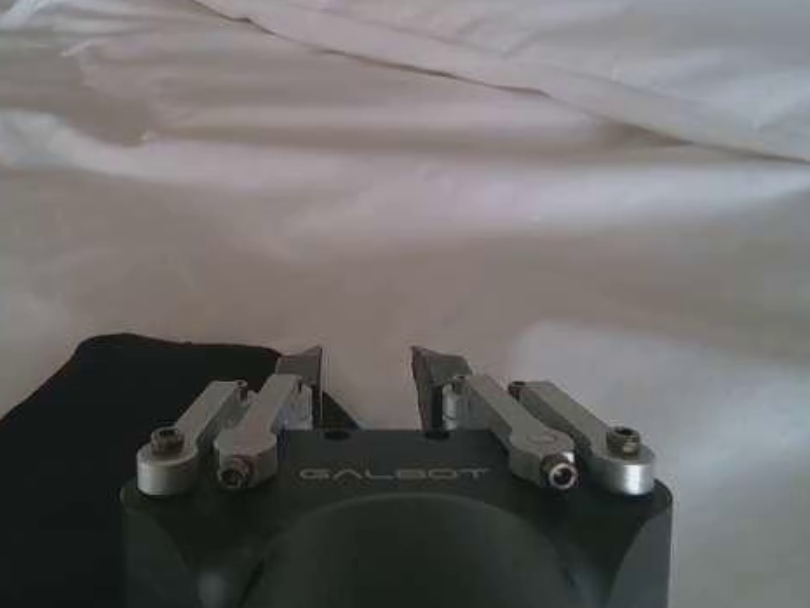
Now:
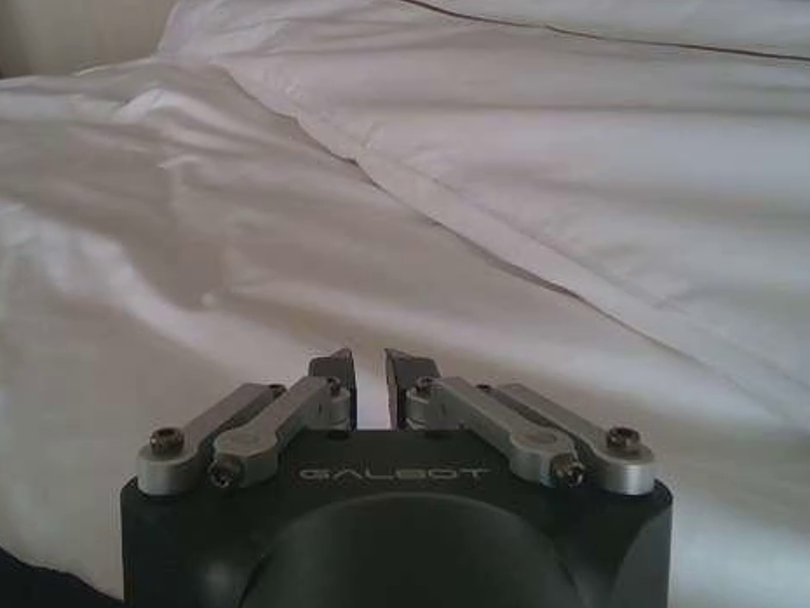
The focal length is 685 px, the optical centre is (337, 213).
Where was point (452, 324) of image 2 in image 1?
[355, 111]
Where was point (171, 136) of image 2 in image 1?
[65, 29]
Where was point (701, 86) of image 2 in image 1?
out of view
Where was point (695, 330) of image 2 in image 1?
[533, 66]
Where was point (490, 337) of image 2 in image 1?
[386, 112]
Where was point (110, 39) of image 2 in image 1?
out of view
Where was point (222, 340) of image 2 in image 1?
[167, 163]
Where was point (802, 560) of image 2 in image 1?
[605, 183]
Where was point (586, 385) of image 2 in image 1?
[461, 127]
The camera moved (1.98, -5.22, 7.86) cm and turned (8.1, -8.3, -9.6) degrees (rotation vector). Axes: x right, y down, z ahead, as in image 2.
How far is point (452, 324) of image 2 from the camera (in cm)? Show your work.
In image 1: (355, 111)
Lens distortion: small
Corrected for the turn = (355, 111) rotated by (-8.1, 8.3, 9.6) degrees = (463, 220)
Parallax in y = 220 − 324 = -104 px
Pixels from centre = 220 − 213 = 7 px
Depth = (focal length × move down − pixels from centre × move ahead) ÷ parallax = (685 × (-5.22) − 7 × 7.86) ÷ (-104) = (-3575.7 − 55.02) ÷ (-104) = -3630.72 ÷ (-104) = 34.9 cm
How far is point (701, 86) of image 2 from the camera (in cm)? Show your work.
In image 1: out of view, so can't triangulate
Depth ≈ 35.2 cm
